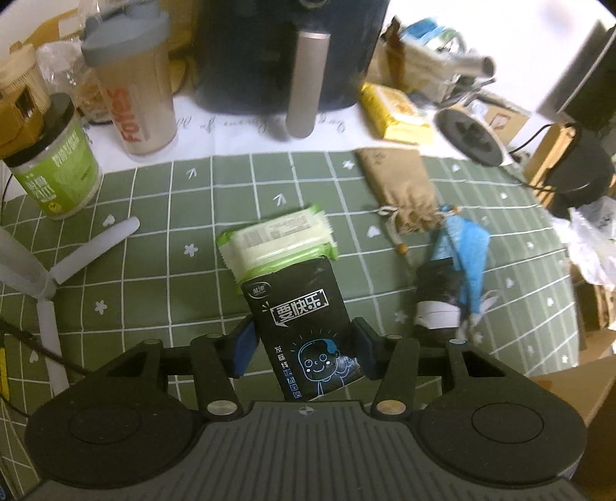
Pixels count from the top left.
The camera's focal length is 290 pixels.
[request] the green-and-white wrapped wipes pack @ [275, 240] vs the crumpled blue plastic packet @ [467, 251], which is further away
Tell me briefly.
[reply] The crumpled blue plastic packet is further.
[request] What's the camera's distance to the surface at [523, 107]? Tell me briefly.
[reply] The surface at [523, 107] sits about 30.6in away.
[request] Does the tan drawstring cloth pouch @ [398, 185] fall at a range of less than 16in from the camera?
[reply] yes
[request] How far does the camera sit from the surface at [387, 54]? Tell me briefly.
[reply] Somewhere near 15.1in.
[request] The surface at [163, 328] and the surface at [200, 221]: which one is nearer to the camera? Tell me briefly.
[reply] The surface at [163, 328] is nearer.
